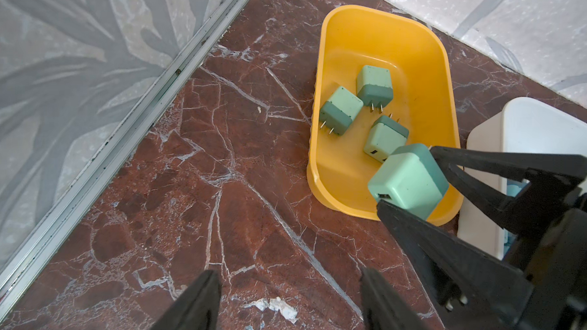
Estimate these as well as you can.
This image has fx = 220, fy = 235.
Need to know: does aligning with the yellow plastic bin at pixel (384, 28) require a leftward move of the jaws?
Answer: No.
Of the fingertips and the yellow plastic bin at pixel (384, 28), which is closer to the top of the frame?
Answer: The yellow plastic bin at pixel (384, 28).
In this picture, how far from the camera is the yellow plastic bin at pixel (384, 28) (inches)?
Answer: 11.7
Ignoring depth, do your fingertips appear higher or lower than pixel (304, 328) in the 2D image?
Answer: Higher.
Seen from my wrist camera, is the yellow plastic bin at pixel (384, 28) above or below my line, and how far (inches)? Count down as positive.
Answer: -3.8
